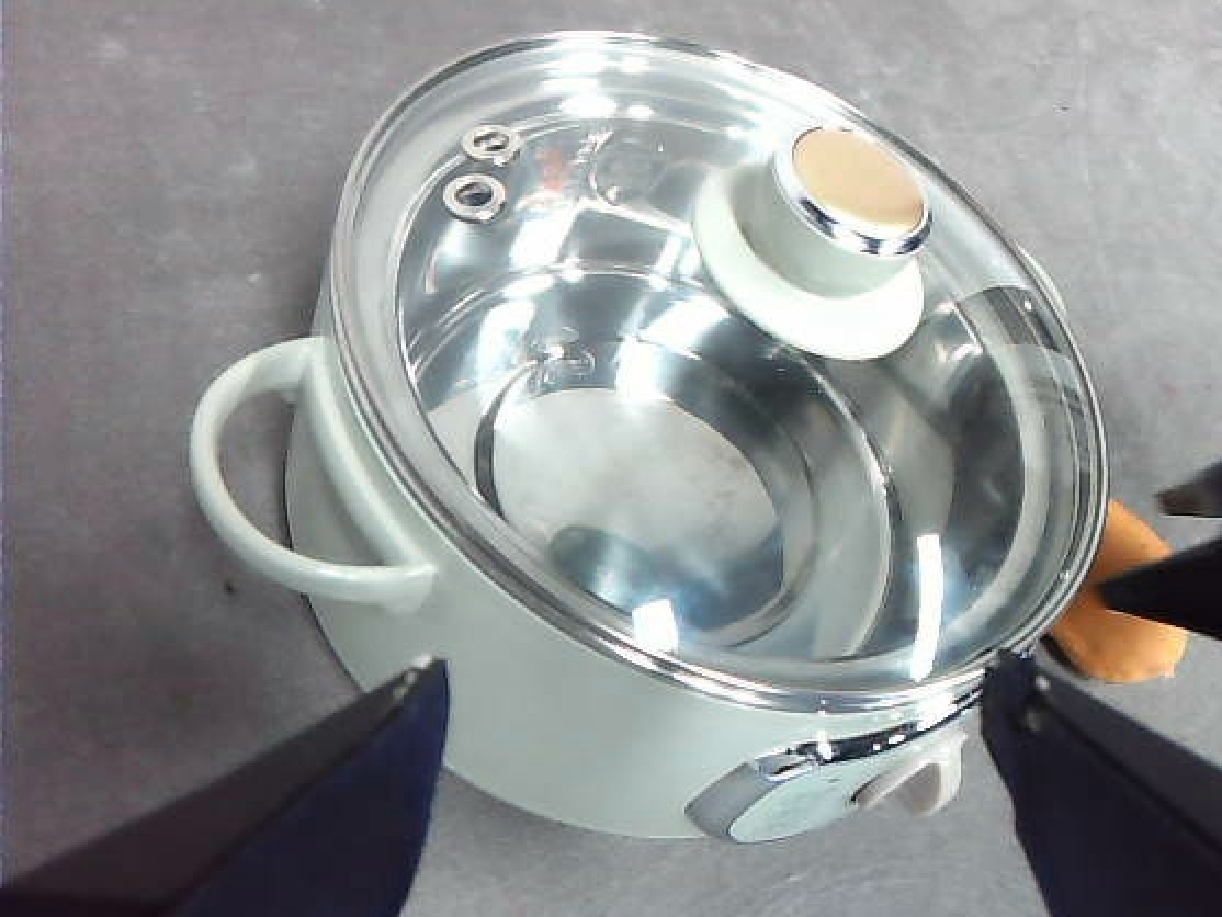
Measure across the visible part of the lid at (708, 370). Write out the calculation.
True size ≈ 23.2 cm
Edges: (371, 139), (1057, 609)
Apparent size = sqrt((1057 - 371)^2 + (609 - 139)^2) = 832 px
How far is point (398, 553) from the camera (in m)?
0.24
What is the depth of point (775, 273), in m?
0.27
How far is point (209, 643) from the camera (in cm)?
32.5
